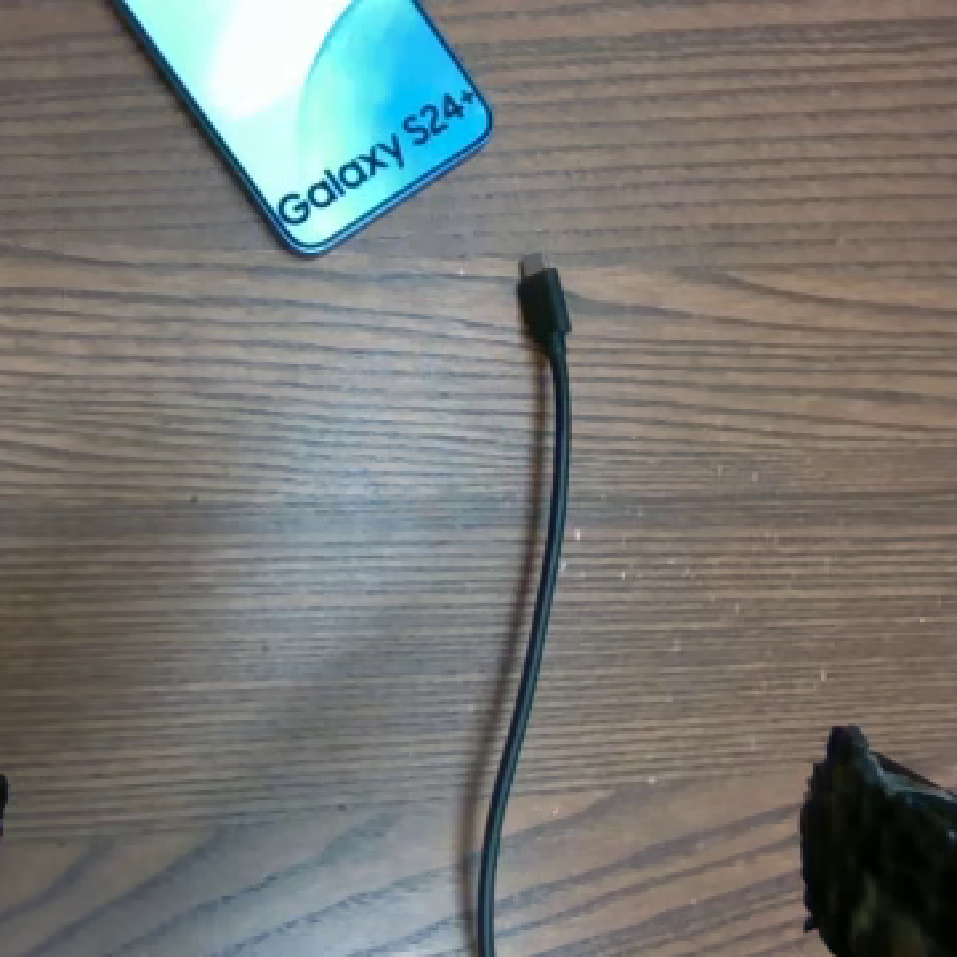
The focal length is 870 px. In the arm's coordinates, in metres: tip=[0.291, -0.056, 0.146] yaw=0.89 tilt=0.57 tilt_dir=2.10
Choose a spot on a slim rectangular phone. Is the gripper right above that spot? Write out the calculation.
Slim rectangular phone: pixel (322, 83)
Going straight down, the gripper lands at: (287, 632)
Gap right in the picture ≈ 0.006 m
Gap up in the picture ≈ 0.158 m
Picture right, in the arm's axes = (cos(yaw), sin(yaw)) = (cos(0.89), sin(0.89)) = (0.629, 0.777)
Picture up, in the arm's axes = (-sin(yaw), cos(yaw)) = (-0.777, 0.629)
Move = gap right * picture right + gap up * picture up = 0.006 * (0.629, 0.777) + 0.158 * (-0.777, 0.629) = (-0.119, 0.104) m
New position = tip + move = (0.291, -0.056) + (-0.119, 0.104) = (0.172, 0.048) m
Distance to move = sqrt((-0.119)^2 + 0.104^2) = 0.158 m
Lined up (within 0.02 m)? 0.158 >= 0.02, so no
